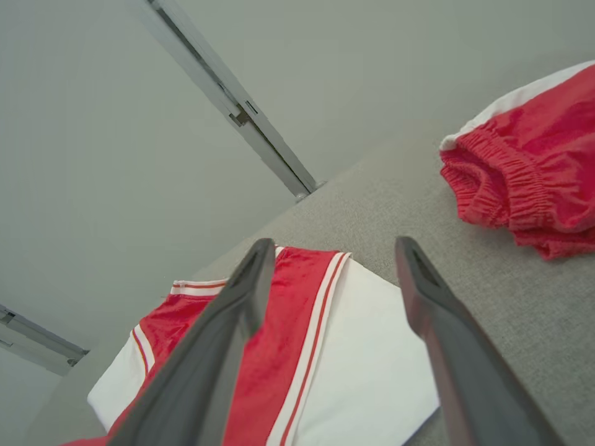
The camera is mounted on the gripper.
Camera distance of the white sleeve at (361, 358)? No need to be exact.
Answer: 20 centimetres
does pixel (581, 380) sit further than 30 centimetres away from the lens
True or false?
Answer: False
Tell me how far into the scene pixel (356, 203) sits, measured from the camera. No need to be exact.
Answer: 35 centimetres
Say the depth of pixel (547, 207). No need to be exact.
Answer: 15 centimetres
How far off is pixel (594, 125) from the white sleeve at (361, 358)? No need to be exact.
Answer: 22 centimetres
